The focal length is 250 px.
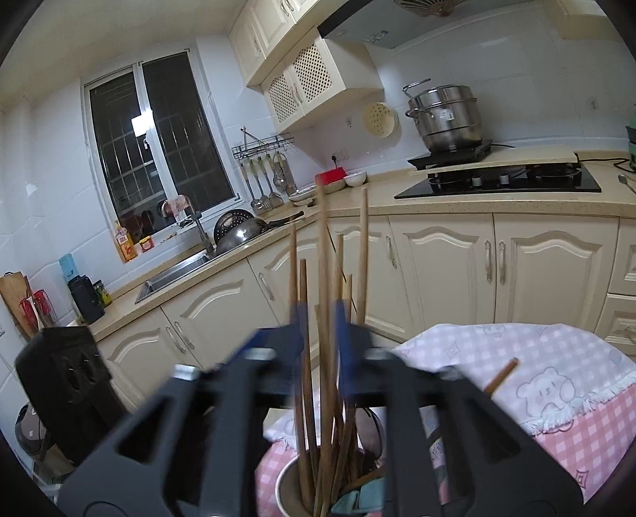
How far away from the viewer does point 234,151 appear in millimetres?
1490

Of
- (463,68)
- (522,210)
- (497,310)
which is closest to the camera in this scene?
(522,210)

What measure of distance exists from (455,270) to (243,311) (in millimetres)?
860

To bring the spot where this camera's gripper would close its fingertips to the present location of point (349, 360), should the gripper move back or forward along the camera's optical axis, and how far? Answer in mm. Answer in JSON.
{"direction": "back", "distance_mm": 51}

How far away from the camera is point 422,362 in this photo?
0.982 ft

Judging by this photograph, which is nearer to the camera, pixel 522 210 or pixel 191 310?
pixel 522 210

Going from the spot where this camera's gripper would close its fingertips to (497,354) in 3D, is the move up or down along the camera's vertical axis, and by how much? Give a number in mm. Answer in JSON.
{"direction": "down", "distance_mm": 113}

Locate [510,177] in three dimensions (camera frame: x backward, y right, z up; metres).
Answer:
(-0.562, 0.579, 0.204)

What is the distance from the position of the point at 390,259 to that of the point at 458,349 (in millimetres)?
701

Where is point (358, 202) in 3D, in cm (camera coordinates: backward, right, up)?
(-109.8, 17.5, 19.3)

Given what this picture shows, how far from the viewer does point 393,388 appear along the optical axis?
63mm

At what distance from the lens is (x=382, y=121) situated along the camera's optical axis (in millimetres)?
1283

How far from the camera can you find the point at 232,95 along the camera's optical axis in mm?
1432

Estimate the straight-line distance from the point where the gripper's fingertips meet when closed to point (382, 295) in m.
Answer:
1.072

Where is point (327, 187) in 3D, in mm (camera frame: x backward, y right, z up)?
(-1645, 48, 394)

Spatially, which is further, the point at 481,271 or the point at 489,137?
the point at 489,137

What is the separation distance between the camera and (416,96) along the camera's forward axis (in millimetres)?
753

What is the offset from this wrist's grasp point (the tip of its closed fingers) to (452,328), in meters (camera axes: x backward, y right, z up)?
(-0.201, 0.206, -0.095)

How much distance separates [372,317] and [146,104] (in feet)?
6.628

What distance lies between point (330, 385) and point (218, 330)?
0.984 metres

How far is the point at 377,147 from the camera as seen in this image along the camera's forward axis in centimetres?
144.5

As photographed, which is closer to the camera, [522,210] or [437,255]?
[522,210]

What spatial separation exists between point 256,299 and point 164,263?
2.357 feet

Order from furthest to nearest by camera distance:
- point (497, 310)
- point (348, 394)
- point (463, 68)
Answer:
point (463, 68) > point (497, 310) > point (348, 394)

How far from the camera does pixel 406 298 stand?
1008 millimetres

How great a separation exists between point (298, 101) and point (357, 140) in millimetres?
476

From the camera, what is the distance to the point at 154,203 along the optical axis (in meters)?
1.307
